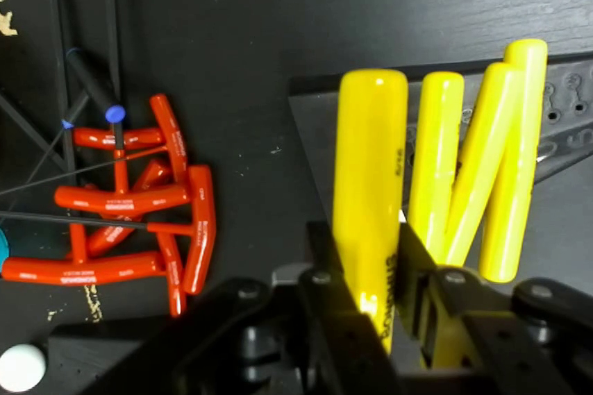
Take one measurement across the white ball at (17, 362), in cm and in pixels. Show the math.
True size ≈ 4.0 cm
Edge pixels: (10, 348), (30, 388)
Apparent size = sqrt((30 - 10)^2 + (388 - 348)^2) = 45 px
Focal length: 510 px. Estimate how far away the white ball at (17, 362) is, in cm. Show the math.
Depth = focal length * true size / apparent size = 510 * 4.0 / 45 = 45.3 cm
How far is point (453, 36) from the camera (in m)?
0.333
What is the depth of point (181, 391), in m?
0.092
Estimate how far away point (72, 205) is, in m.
0.381
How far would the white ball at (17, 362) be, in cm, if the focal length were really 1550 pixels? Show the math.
Depth = focal length * true size / apparent size = 1550 * 4.0 / 45 = 137.8 cm
